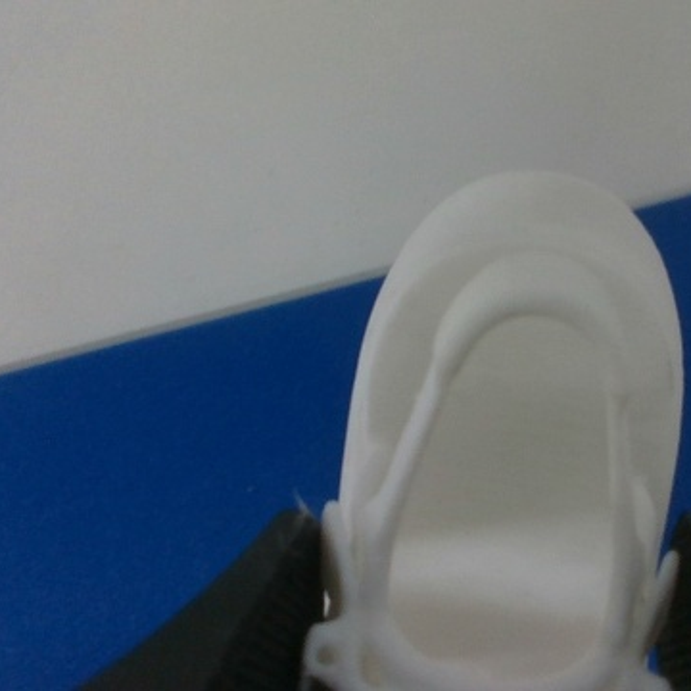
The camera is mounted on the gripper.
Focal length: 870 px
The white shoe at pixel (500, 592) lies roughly 0.7 cm from the fingertips.
